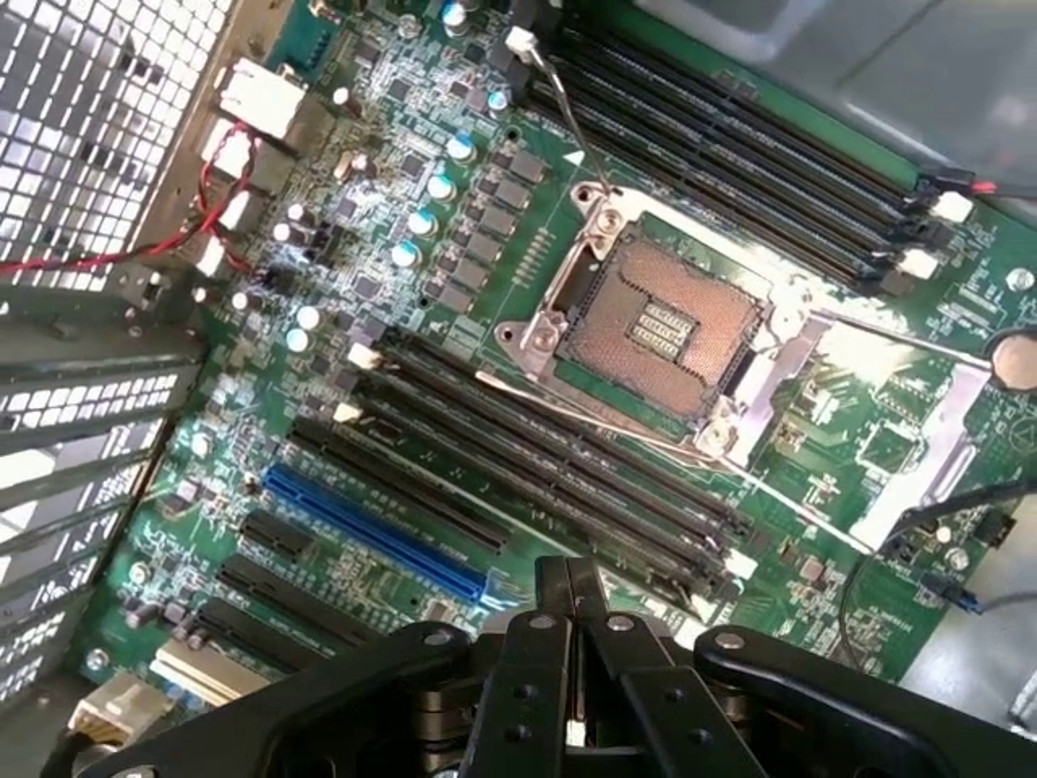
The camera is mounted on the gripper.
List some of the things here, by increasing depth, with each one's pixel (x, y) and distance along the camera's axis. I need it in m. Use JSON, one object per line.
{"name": "black cable", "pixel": [966, 500], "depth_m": 0.197}
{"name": "white plastic connector", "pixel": [953, 206], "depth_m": 0.200}
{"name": "white plastic connector", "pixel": [919, 263], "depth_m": 0.203}
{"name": "black PCIe slot", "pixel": [861, 221], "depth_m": 0.215}
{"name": "black PCIe slot", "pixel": [637, 55], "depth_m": 0.216}
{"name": "white plastic connector", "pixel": [360, 355], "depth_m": 0.216}
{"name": "red wire", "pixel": [211, 216], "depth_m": 0.216}
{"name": "black PCIe slot", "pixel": [606, 133], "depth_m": 0.217}
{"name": "black PCIe slot", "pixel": [765, 192], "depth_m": 0.217}
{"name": "black PCIe slot", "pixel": [409, 490], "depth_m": 0.228}
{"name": "black PCIe slot", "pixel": [669, 569], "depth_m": 0.229}
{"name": "green computer motherboard", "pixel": [362, 221], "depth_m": 0.230}
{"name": "blue PCIe slot", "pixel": [459, 581], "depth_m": 0.231}
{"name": "black PCIe slot", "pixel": [516, 456], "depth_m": 0.233}
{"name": "black RAM slot", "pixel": [261, 527], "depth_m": 0.234}
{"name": "black PCIe slot", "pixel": [238, 572], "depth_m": 0.237}
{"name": "white plastic connector", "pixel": [127, 704], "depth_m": 0.238}
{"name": "black PCIe slot", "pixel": [224, 621], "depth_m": 0.239}

